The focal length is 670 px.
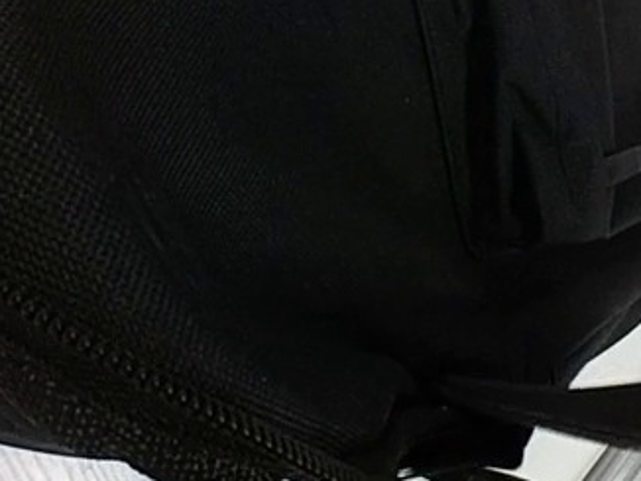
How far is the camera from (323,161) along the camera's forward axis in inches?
6.42

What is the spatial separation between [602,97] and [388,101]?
0.098m

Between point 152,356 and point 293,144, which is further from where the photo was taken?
point 293,144

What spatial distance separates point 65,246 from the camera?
0.095 m

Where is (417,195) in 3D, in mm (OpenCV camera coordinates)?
(27, -12, 182)

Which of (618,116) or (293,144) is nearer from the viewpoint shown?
(293,144)

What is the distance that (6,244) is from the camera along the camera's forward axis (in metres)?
0.090

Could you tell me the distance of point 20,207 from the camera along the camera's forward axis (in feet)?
0.301

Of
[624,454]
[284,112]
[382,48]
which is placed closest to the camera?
[284,112]

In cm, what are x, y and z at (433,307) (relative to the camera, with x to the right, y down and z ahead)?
(2.9, 1.8, 17.2)

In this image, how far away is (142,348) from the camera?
9.7cm

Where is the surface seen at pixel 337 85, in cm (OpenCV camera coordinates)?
(0.4, -4.0, 17.0)

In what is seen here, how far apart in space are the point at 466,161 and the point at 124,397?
133 mm

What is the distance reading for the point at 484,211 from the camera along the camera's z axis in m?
0.196

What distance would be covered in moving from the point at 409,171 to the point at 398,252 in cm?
2.5

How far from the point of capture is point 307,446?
10.8cm

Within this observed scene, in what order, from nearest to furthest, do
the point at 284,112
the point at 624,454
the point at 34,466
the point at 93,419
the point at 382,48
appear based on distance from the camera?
1. the point at 93,419
2. the point at 284,112
3. the point at 382,48
4. the point at 34,466
5. the point at 624,454

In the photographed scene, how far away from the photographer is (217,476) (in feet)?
0.342

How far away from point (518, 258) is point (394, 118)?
0.197ft

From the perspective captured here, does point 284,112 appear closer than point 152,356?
No

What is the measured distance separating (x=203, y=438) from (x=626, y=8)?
254 mm

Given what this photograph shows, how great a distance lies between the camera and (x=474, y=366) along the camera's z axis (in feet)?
0.561
